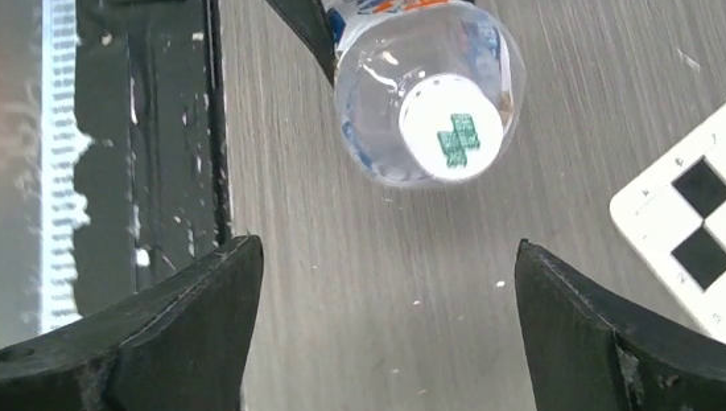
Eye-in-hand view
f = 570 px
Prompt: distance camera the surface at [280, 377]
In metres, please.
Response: Roughly 0.406m.

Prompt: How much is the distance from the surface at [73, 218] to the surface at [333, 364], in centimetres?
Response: Roughly 21.9cm.

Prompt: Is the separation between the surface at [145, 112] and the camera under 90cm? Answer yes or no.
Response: Yes.

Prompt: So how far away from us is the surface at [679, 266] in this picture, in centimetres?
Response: Roughly 40.8cm.

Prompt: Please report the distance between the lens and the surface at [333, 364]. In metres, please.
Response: Roughly 0.406m.

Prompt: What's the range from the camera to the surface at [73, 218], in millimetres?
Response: Roughly 431mm.

